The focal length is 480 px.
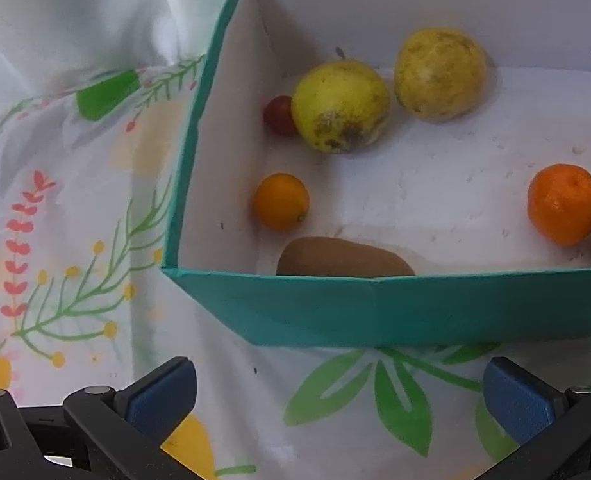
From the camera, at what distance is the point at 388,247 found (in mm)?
270

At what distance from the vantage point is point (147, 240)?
1.008 ft

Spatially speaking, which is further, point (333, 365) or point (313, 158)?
point (313, 158)

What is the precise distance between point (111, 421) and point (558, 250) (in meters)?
0.25

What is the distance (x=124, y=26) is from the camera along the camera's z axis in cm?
33.7

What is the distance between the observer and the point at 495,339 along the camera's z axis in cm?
22.1

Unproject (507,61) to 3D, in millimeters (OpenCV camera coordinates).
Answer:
(152, -131, 306)

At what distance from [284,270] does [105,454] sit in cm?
17.7

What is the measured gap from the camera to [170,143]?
13.28 inches

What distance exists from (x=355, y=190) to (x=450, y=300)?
13.6cm

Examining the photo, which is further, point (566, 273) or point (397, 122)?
point (397, 122)

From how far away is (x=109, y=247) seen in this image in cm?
31.2

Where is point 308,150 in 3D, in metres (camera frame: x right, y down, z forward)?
(0.008, -0.059, 0.312)

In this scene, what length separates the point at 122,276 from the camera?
11.79 inches

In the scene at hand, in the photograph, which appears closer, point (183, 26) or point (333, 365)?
point (333, 365)

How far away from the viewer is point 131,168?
1.108ft

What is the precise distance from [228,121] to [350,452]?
183 mm

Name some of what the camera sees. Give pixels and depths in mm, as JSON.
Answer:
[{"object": "small dark red fruit", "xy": [281, 115], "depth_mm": 305}, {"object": "tiny orange", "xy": [281, 202], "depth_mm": 267}, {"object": "teal box", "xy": [465, 311], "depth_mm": 178}]
